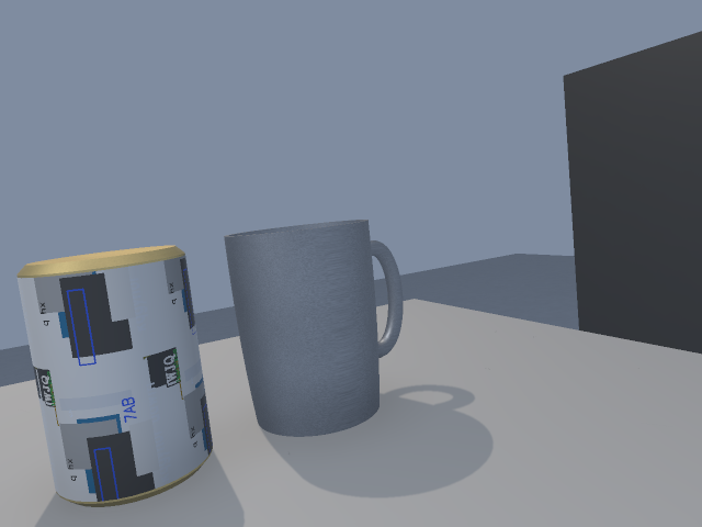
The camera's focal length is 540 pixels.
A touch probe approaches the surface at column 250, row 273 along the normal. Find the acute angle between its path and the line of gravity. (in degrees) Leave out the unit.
89

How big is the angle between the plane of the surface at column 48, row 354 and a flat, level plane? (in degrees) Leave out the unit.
90

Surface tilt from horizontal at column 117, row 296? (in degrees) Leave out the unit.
90

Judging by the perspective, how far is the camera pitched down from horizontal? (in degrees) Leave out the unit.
6

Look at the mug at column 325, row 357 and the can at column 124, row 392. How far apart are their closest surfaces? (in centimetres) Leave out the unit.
2.5

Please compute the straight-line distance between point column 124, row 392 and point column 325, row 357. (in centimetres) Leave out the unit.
9.8

